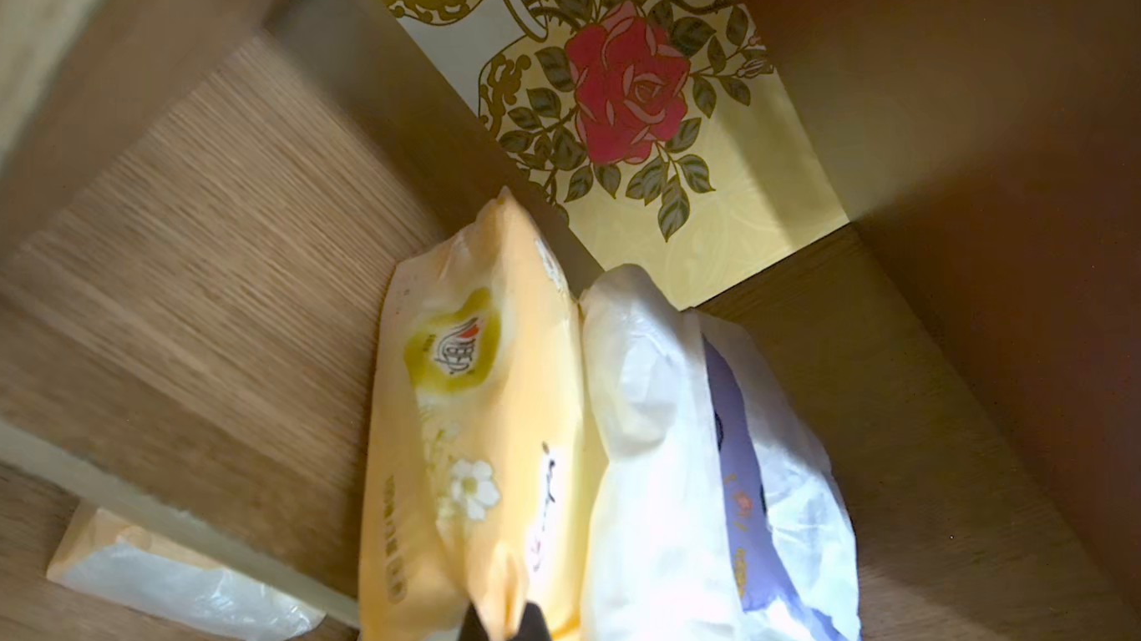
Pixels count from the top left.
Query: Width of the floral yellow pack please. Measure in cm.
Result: 4.8cm
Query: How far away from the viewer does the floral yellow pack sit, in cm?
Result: 9.6cm
